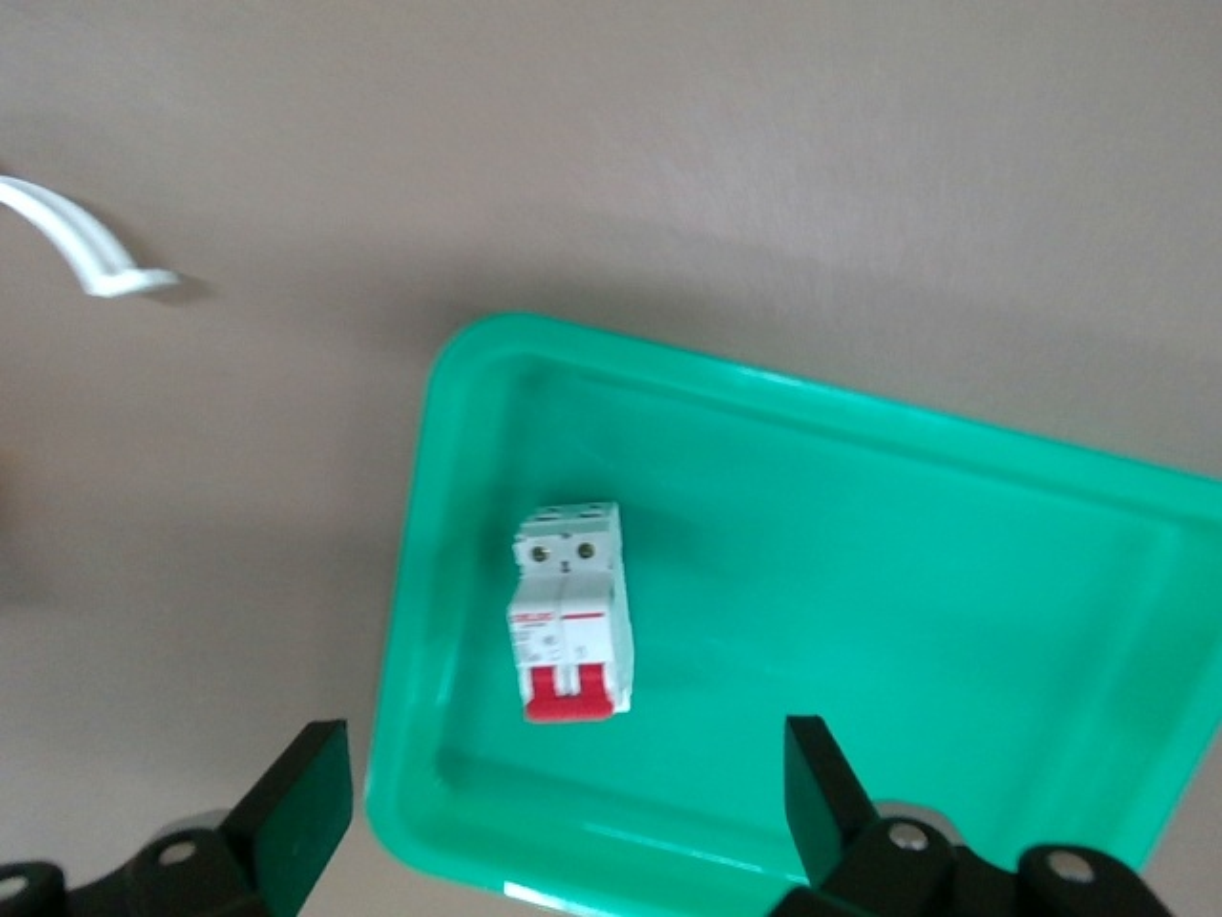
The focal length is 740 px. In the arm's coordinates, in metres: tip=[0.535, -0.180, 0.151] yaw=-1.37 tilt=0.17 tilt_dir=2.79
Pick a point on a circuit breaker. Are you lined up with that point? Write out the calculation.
Circuit breaker: pixel (569, 612)
Where the gripper would land: (612, 539)
Error right in the picture ≈ -0.013 m
Error up in the picture ≈ -0.018 m
Picture right, in the arm's axes = (cos(yaw), sin(yaw)) = (cos(-1.37), sin(-1.37)) = (0.199, -0.980)
Picture up, in the arm's axes = (-sin(yaw), cos(yaw)) = (0.980, 0.199)
Move = error right · picture right + error up · picture up = -0.013 · (0.199, -0.980) + (-0.018) · (0.980, 0.199) = (-0.020, 0.009) m
Target = tip + move = (0.535, -0.180) + (-0.020, 0.009) = (0.515, -0.171) m
Distance to move = √((-0.020)² + 0.009²) = 0.022 m
Lined up (within 0.02 m)? 0.022 ≥ 0.02, so no
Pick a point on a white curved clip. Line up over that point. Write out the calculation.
White curved clip: pixel (77, 247)
Where the gripper would land: (612, 539)
Error right in the picture ≈ -0.210 m
Error up in the picture ≈ 0.108 m
Picture right, in the arm's axes = (cos(yaw), sin(yaw)) = (cos(-1.37), sin(-1.37)) = (0.199, -0.980)
Picture up, in the arm's axes = (-sin(yaw), cos(yaw)) = (0.980, 0.199)
Move = error right · picture right + error up · picture up = -0.210 · (0.199, -0.980) + 0.108 · (0.980, 0.199) = (0.064, 0.227) m
Target = tip + move = (0.535, -0.180) + (0.064, 0.227) = (0.599, 0.047) m
Distance to move = √(0.064² + 0.227²) = 0.236 m
Lined up before the move (within 0.02 m)? 0.236 ≥ 0.02, so no
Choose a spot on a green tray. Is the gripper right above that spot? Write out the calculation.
Green tray: pixel (802, 402)
Where the gripper would land: (612, 539)
Error right in the picture ≈ 0.069 m
Error up in the picture ≈ 0.050 m
Picture right, in the arm's axes = (cos(yaw), sin(yaw)) = (cos(-1.37), sin(-1.37)) = (0.199, -0.980)
Picture up, in the arm's axes = (-sin(yaw), cos(yaw)) = (0.980, 0.199)
Move = error right · picture right + error up · picture up = 0.069 · (0.199, -0.980) + 0.050 · (0.980, 0.199) = (0.063, -0.058) m
Target = tip + move = (0.535, -0.180) + (0.063, -0.058) = (0.598, -0.238) m
Distance to move = √(0.063² + (-0.058)²) = 0.086 m
Lined up (within 0.02 m)? 0.086 ≥ 0.02, so no
